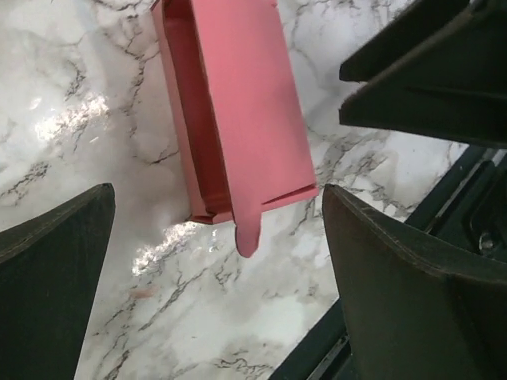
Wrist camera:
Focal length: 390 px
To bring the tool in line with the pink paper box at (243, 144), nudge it right.
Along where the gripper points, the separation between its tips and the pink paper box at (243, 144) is 0.03 m.
